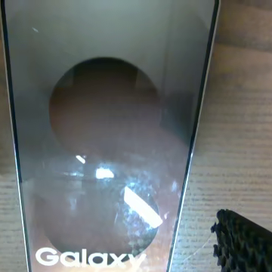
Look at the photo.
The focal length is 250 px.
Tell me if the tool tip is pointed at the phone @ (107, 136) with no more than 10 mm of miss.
No.
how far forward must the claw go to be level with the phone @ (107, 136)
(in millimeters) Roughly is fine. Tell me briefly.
Looking down the gripper's axis, the fingertips are behind the phone @ (107, 136) by 22 mm.
